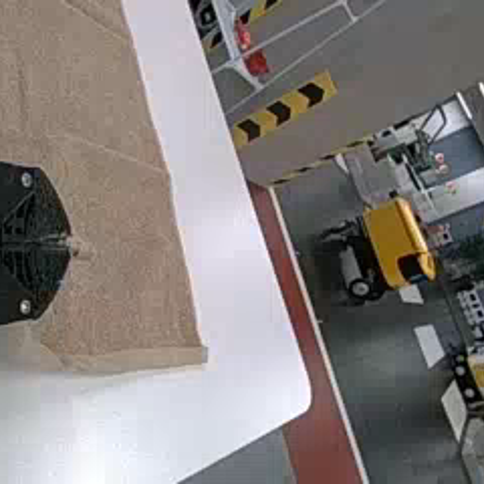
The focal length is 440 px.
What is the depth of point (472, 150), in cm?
1247.1
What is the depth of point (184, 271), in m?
0.442
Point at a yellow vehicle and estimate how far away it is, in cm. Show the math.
Location: (386, 257)
Edge pixels: (368, 210), (395, 288)
Span in pixels = √((395 − 368)² + (288 − 210)²) = 83 px
Physical span ≈ 74.5 cm
Depth = focal length × physical span ÷ span in pixels = 440 × 74.5 ÷ 83 = 394.9 cm
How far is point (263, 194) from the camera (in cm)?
312.3
